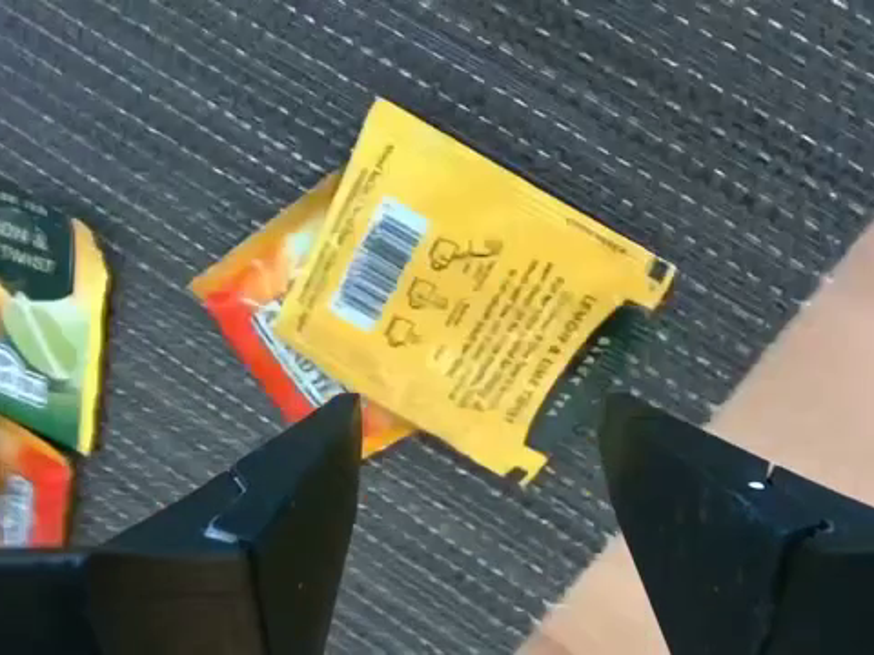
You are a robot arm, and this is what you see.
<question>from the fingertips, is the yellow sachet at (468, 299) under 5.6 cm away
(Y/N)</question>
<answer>Y</answer>
